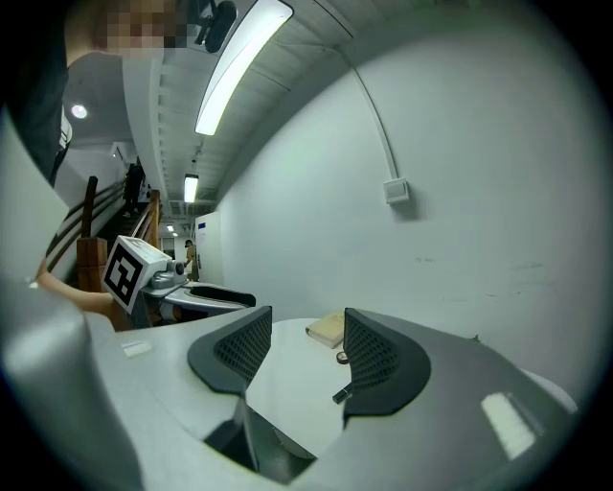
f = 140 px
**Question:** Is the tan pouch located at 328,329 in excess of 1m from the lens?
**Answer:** no

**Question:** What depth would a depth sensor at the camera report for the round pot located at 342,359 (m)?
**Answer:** approximately 0.406m

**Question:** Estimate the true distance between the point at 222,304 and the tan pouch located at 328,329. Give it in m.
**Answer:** approximately 0.558m

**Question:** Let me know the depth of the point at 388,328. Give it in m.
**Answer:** approximately 0.060m

